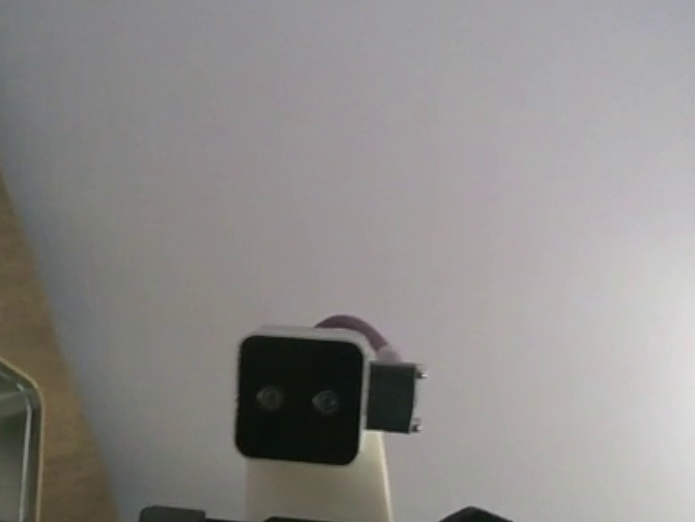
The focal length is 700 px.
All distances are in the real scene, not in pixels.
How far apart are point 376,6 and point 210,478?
490 millimetres

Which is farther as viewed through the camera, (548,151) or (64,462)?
(548,151)

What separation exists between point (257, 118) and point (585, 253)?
339mm

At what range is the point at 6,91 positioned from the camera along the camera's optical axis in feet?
2.314

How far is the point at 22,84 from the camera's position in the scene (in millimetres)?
705

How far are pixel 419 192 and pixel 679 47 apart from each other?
26.9 cm

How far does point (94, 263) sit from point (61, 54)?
20.9 centimetres

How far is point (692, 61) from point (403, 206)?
0.292m

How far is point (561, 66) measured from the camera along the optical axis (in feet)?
2.179

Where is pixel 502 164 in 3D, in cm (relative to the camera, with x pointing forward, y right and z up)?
(67.0, 14.6, 9.0)

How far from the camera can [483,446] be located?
67.5 cm

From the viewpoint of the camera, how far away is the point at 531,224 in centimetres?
66.8

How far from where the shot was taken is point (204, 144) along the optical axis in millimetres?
691

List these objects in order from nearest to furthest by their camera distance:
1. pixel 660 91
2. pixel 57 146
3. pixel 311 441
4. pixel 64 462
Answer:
1. pixel 311 441
2. pixel 64 462
3. pixel 660 91
4. pixel 57 146

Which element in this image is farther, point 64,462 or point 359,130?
point 359,130

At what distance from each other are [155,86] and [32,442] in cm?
37.4

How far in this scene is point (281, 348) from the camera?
0.221 m

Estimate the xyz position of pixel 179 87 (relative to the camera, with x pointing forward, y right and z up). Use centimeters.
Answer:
(69.3, -16.4, 16.8)

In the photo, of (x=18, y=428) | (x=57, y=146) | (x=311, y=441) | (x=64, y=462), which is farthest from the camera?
(x=57, y=146)

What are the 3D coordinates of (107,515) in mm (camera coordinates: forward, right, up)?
(621, -224, -236)

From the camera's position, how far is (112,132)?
0.697 meters

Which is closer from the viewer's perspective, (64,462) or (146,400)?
(64,462)

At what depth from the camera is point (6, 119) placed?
705 mm
